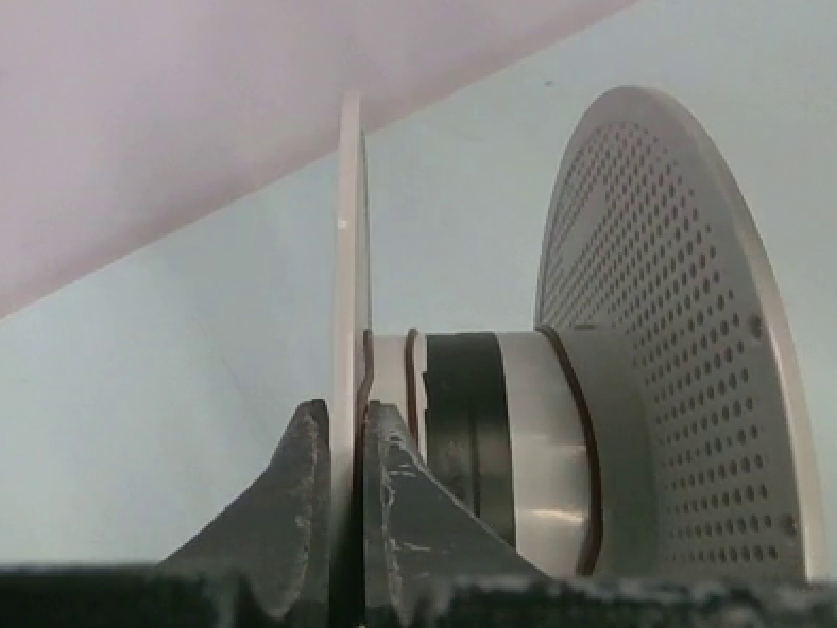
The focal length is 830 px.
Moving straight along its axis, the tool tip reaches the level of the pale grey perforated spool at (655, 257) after 0.04 m.
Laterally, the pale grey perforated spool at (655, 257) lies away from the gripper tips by 0.06 m to the right.
